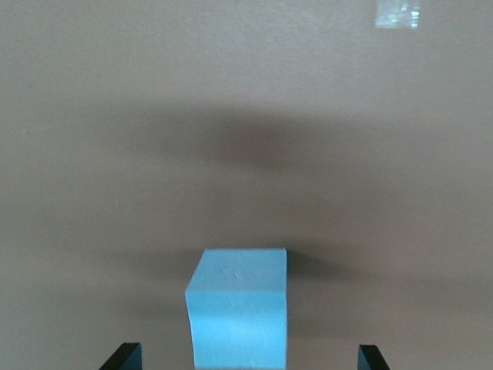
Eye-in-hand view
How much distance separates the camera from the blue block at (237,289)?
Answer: 22.9 centimeters
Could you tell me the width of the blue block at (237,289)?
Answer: 6.0 centimeters
